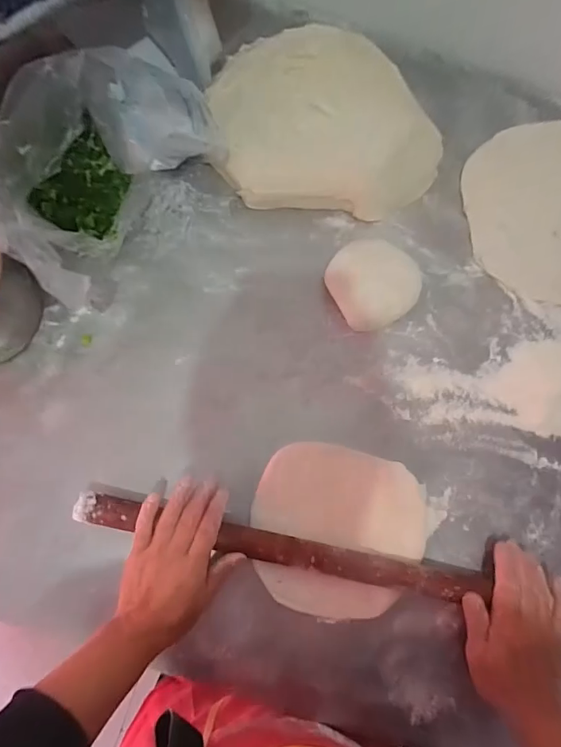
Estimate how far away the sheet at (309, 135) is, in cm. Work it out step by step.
Edges: (216, 135), (442, 136)
Actual span: about 25.3 cm
Apparent span = sqrt((442 - 216)^2 + (136 - 135)^2) = 226 px
Focal length: about 430 px
Depth = focal length * actual span / apparent span = 430 * 25.3 / 226 = 48.1 cm
